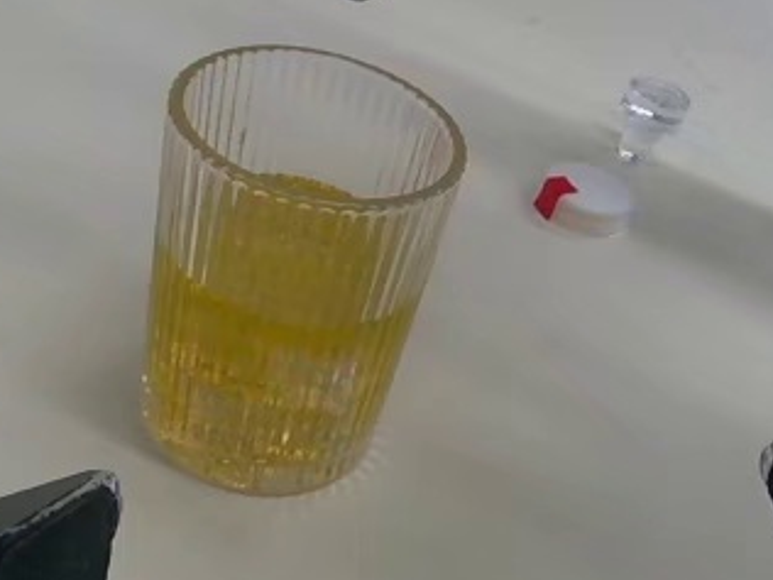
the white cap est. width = 0.04 m
